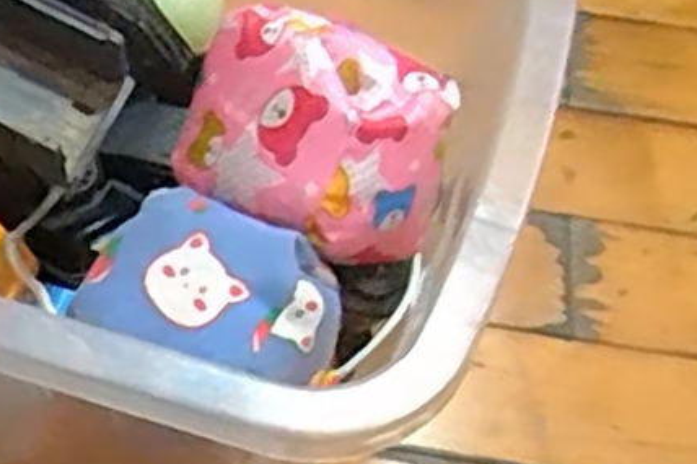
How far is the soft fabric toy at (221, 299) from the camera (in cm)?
37.1
